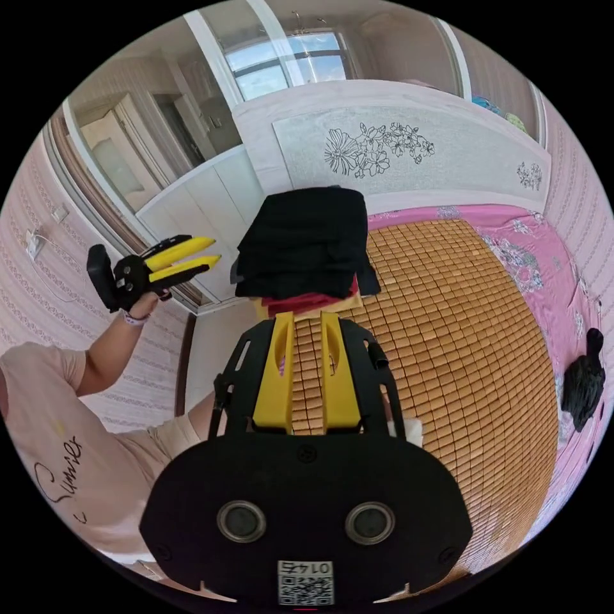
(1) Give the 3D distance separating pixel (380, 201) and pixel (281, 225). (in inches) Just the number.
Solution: 16
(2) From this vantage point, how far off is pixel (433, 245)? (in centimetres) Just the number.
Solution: 50
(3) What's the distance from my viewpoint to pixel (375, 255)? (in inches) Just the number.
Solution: 21
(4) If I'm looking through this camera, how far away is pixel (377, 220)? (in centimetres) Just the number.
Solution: 58
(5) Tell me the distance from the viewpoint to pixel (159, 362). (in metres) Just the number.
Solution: 0.92
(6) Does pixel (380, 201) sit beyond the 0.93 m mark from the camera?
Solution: no
